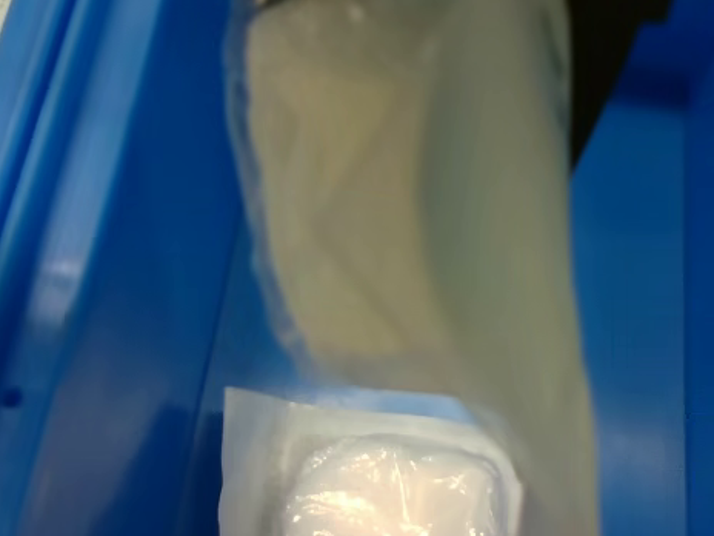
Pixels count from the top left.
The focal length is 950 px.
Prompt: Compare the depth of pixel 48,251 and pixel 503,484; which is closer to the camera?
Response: pixel 48,251

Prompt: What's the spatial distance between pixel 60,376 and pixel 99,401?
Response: around 19 mm

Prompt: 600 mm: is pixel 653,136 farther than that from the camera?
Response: no

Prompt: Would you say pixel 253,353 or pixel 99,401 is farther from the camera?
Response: pixel 253,353

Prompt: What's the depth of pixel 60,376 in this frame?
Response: around 134 mm

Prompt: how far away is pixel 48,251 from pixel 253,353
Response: around 116 mm

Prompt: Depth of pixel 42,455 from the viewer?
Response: around 131 mm

